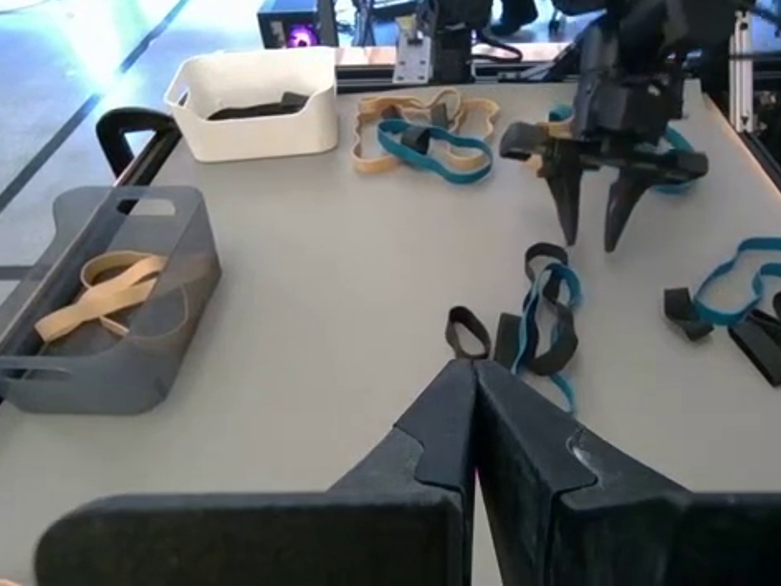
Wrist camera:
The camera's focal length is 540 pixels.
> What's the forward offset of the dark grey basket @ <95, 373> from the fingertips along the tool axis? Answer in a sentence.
For the fingertips to be even with the dark grey basket @ <95, 373>, the arm must advance 22.6 cm.
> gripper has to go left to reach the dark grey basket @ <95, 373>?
Yes
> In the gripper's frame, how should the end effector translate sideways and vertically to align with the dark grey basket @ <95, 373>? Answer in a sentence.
The sideways and vertical offset from the gripper's axis to the dark grey basket @ <95, 373> is 23.4 cm to the left and 12.0 cm down.
